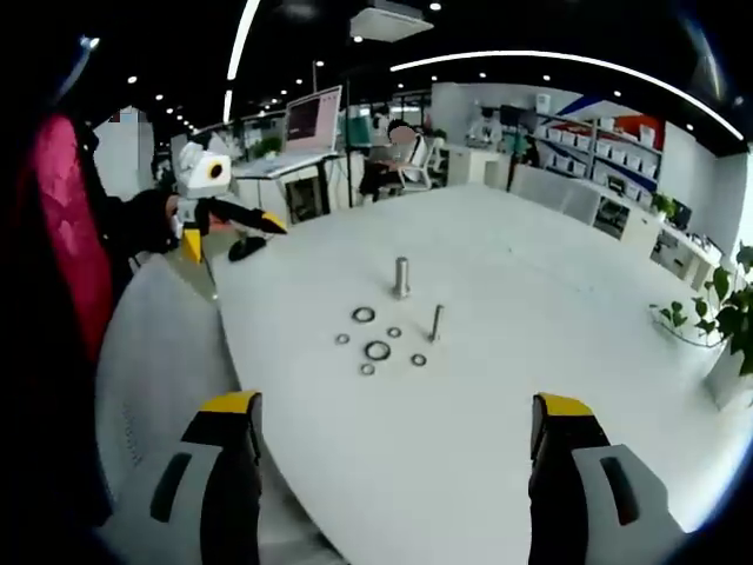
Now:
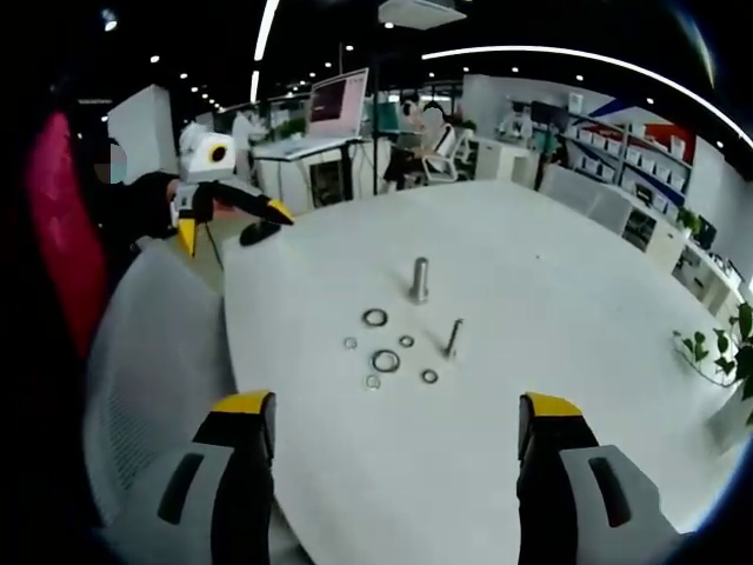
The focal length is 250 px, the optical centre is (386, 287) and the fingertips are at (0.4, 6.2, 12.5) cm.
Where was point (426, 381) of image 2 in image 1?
[416, 364]
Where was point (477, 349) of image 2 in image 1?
[460, 333]
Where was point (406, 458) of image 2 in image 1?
[406, 433]
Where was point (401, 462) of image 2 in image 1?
[402, 437]
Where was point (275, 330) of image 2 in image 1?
[272, 331]
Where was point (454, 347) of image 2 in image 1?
[438, 332]
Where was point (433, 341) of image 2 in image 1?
[419, 330]
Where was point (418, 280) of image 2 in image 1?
[400, 278]
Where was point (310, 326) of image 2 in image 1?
[304, 326]
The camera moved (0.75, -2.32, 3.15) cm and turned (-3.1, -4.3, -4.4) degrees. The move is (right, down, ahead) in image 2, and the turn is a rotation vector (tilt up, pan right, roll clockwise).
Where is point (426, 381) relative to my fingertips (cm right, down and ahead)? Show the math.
Same point in image 1: (416, 364)
Lens distortion: too large to triangulate
Depth by eye ≈ 26.3 cm
Right of the camera ≈ 4.4 cm
Down from the camera ≈ 10.5 cm
Offset = (right, down, depth) − fingertips = (4.4, 10.5, 26.3) − (0.4, 6.2, 12.5) = (4.0, 4.3, 13.8) cm
Would closing now pinch that exact spot? no
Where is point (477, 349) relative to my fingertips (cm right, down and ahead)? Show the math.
Same point in image 1: (460, 333)
Lens distortion: small
With the camera's turn undone = (460, 333) rotated by (3.1, 4.3, 4.4) degrees = (477, 326)
Shift in y = 326 − 349 = -23 px
Pixels from centre = 326 − 287 = 39 px
Depth = (focal length × move down − pixels from centre × move ahead) ÷ shift = (250 × (-2.32) − 39 × 3.15) ÷ (-23) = (-580 − 122.85) ÷ (-23) = -702.85 ÷ (-23) = 30.6 cm
Right of the camera ≈ 11.8 cm
Down from the camera ≈ 8.0 cm
Offset = (right, down, depth) − fingertips = (11.8, 8.0, 30.6) − (0.4, 6.2, 12.5) = (11.4, 1.8, 18.1) cm
Would closing now pinch that exact spot? no
